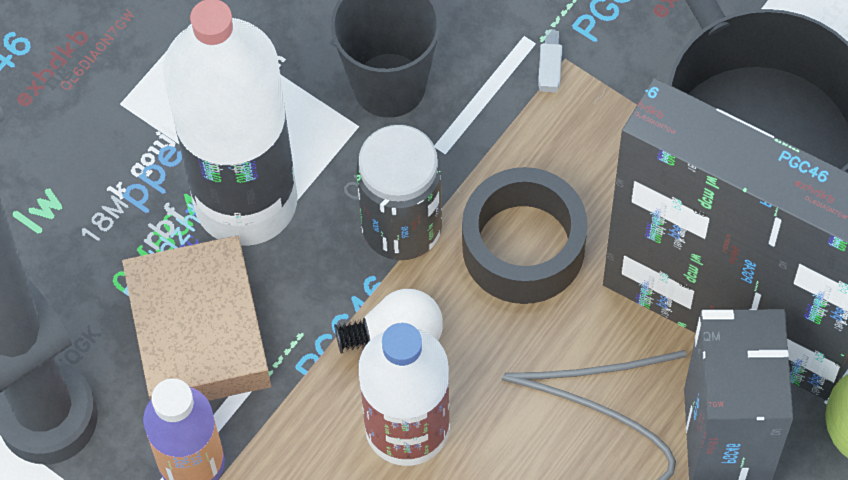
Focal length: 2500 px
Q: Check whether the width of the roll of tape is under 6.6 cm.
A: no
Q: How wide does the hand have to open to take the box near [197, 319] (cm)? A rough figure will do. Tell me briefly.
A: Maybe 10 cm.
Q: Estimate, in the real 3D scene, the distance from the bottle near [405, 394] to the bulb near [389, 313]. Use cm. A rough figure will do. Tell me briefly.
A: 14 cm
